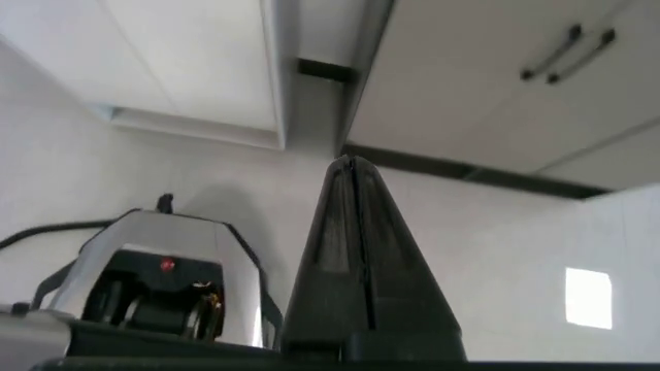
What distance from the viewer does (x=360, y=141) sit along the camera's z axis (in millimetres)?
856

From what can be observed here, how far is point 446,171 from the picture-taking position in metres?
0.972

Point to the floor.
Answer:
(495, 257)

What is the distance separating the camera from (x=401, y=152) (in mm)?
890
